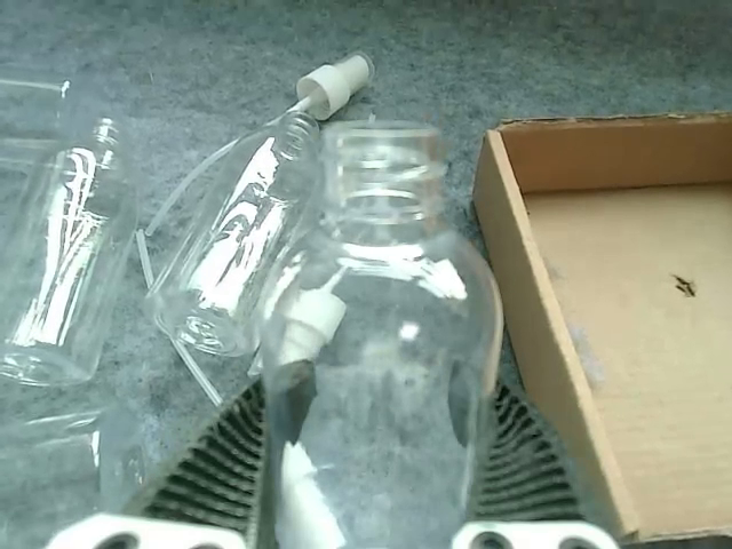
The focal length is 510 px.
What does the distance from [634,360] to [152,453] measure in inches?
7.14

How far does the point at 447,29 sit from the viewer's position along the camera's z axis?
321 millimetres

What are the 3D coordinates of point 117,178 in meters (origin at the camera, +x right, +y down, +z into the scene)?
(-0.123, -0.045, 0.243)

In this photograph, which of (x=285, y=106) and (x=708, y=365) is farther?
(x=285, y=106)

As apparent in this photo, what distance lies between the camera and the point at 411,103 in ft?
0.93

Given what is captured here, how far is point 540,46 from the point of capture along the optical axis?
31.6cm

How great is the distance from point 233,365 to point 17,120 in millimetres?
182

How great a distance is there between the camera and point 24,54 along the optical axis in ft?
0.95

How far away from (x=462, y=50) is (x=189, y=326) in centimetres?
22.6

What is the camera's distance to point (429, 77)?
0.30 meters

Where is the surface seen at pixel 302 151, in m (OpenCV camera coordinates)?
(-0.038, -0.061, 0.256)

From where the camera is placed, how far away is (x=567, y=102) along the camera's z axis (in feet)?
0.95

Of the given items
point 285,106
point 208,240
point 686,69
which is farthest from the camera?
point 686,69

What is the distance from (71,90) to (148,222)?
106 mm

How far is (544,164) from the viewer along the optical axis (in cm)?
23.3

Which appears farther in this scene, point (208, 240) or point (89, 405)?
point (208, 240)

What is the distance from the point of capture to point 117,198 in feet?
0.78
